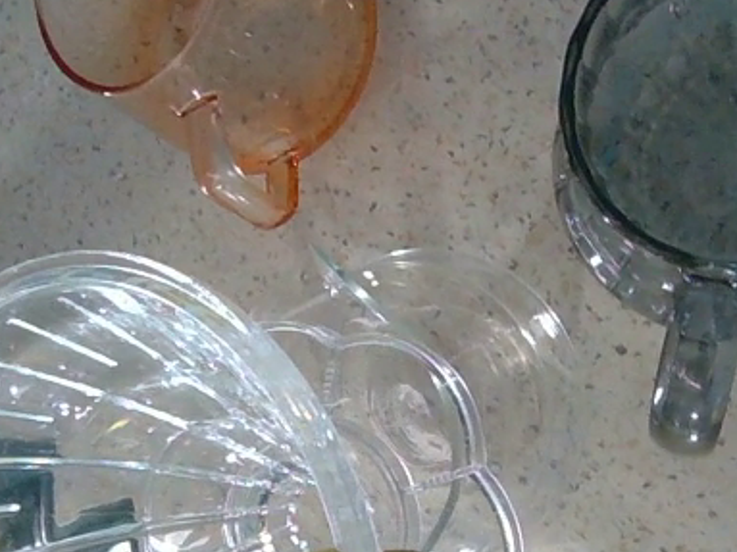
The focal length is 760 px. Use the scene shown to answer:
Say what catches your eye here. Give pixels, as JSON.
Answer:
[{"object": "dripper", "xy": [91, 479]}]

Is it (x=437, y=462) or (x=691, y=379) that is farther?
(x=437, y=462)

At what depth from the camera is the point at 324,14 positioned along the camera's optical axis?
30.1 centimetres

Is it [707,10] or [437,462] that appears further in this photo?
[437,462]

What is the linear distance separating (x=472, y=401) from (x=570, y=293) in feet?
0.17

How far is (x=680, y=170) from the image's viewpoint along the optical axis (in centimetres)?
24.2

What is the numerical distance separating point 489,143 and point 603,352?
3.27 inches

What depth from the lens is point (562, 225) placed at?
0.26 m

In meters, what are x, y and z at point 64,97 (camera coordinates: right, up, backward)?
(-0.145, 0.085, -0.361)

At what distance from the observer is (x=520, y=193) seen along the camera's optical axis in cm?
26.5

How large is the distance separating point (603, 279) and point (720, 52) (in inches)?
3.10

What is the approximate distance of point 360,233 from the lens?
11.46 inches

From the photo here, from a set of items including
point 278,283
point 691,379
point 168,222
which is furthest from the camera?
point 168,222

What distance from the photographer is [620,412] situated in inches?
9.78

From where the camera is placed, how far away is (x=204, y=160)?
9.12 inches

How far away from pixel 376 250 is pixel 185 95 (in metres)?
0.09

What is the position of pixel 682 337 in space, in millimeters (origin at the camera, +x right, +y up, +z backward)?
(68, -14, -164)

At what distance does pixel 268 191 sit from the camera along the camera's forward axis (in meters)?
0.25
